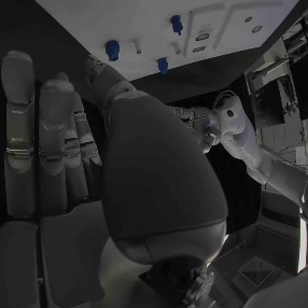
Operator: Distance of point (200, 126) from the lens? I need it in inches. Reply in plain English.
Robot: From the viewpoint of this photo, point (200, 126) is 14.7 inches away.
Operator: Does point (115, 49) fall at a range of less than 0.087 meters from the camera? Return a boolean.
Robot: false
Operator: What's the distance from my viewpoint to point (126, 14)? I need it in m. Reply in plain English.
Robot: Point (126, 14) lies at roughly 0.137 meters from the camera.
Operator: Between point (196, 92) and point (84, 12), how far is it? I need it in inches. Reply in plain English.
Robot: The direct distance between point (84, 12) and point (196, 92) works out to 22.8 inches.
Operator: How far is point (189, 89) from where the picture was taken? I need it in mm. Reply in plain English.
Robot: In this image, the depth of point (189, 89) is roughly 550 millimeters.
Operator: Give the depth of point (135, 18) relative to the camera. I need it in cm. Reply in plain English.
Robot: In this image, the depth of point (135, 18) is roughly 14.7 centimeters.
